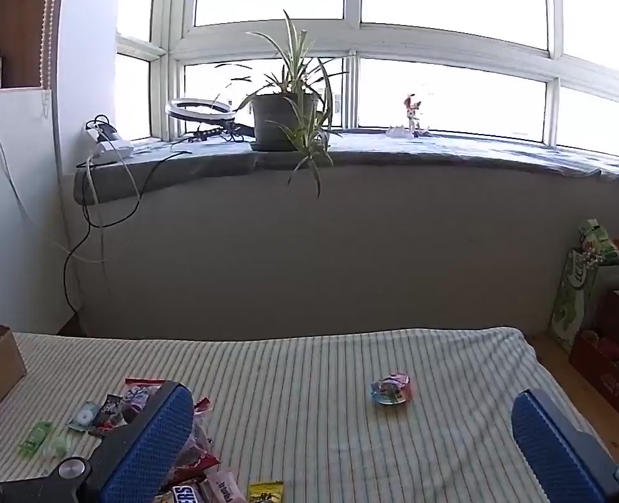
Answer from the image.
What is the distance between the camera and the spot at pixel 358,434? -> 31.2 centimetres
What's the camera depth reading for the spot at pixel 586,462? -> 5.8 centimetres
In three-dimensional space, how far apart are the spot at pixel 425,411 and the spot at pixel 280,364? -> 16.6 centimetres
I'm wondering how far the spot at pixel 358,434 is from the spot at pixel 182,406. -> 25.7 centimetres
In this picture, how far from the camera is the spot at pixel 280,364? -> 41.5 centimetres
